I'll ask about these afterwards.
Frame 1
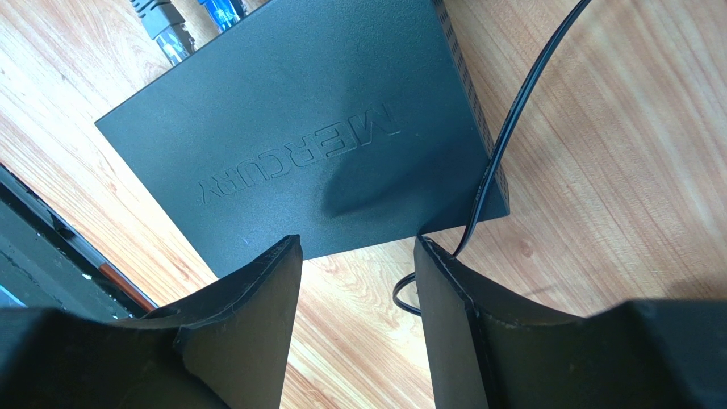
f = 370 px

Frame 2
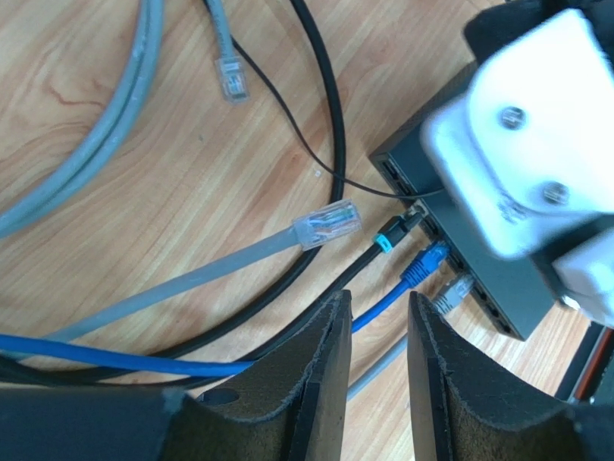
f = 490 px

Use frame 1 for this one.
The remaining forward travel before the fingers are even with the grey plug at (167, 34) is 0.056 m.
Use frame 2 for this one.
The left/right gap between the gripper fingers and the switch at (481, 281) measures 0.062 m to the right.
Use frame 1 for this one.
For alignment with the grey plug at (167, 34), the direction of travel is left.
